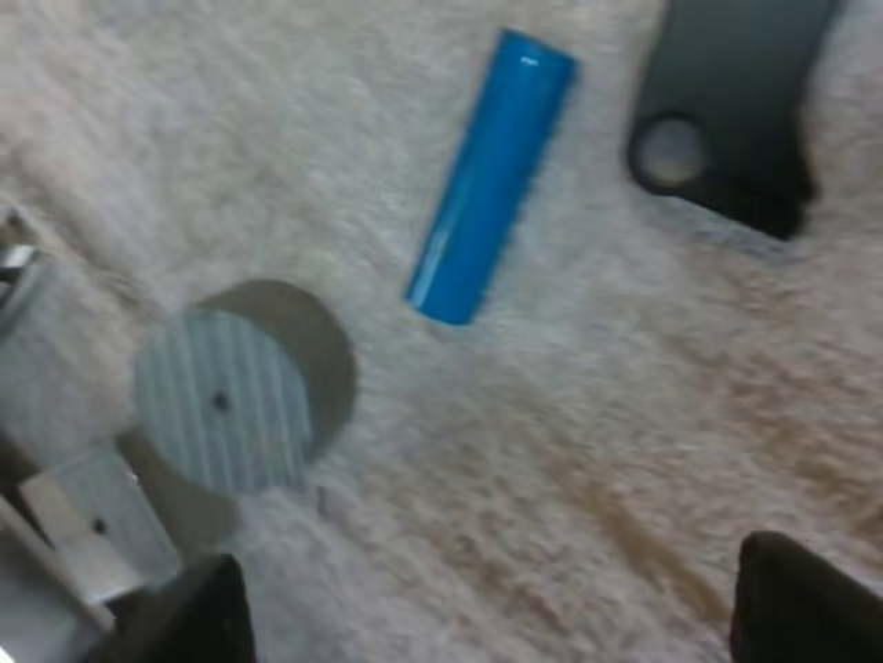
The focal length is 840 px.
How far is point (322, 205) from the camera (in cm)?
21.4
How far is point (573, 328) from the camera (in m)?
0.203
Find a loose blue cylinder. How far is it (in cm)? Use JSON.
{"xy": [490, 177], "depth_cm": 18.4}
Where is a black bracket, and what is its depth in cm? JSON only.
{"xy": [731, 111], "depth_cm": 16.8}
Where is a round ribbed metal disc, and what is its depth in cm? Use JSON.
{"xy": [226, 401], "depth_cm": 20.6}
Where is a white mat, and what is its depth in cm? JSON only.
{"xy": [621, 401], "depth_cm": 20.4}
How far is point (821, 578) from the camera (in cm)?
8.4
